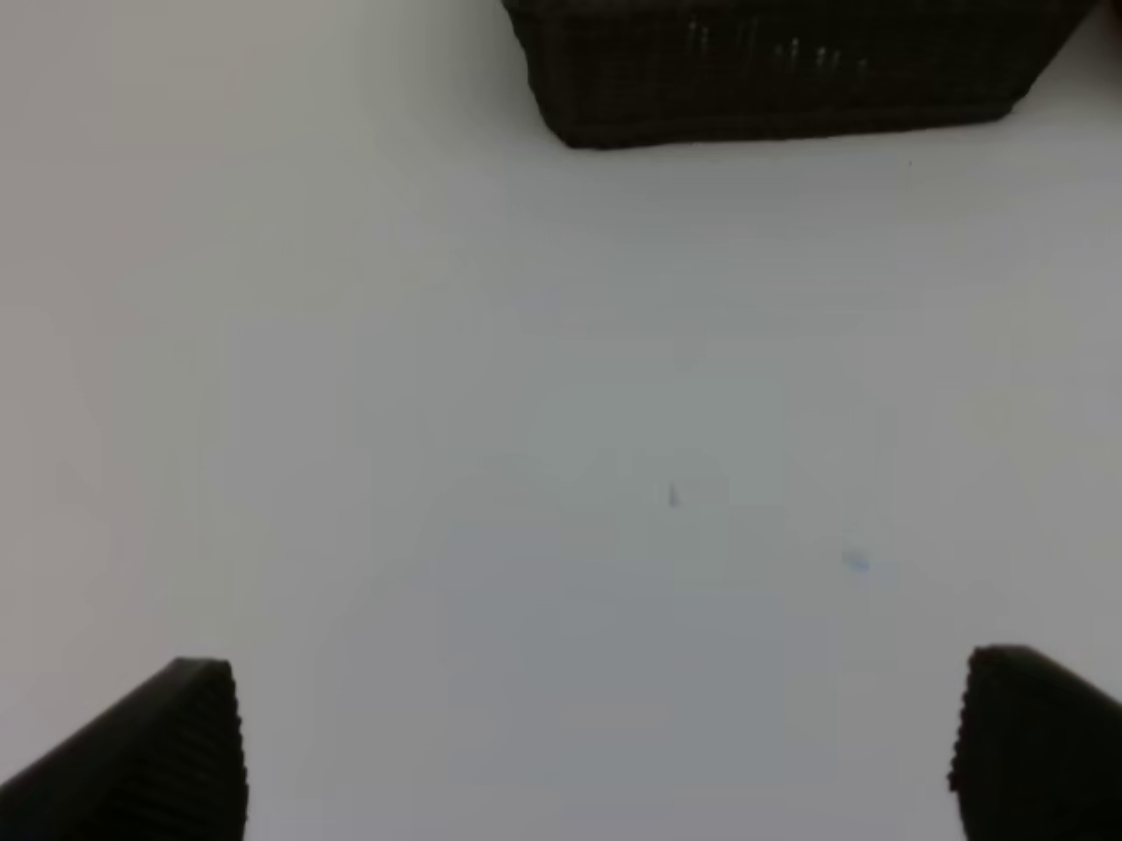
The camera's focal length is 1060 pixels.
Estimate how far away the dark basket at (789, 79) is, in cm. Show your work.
Actual size: about 24.0 cm
Opposite edges: (528, 75), (1040, 75)
Size in the image = 1040 - 528 = 512 px
Distance from the camera = focal length * actual size / size in the image = 1060 * 24.0 / 512 = 49.7 cm
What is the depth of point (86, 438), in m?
0.423
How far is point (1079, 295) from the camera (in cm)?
47.8
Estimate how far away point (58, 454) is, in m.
0.419
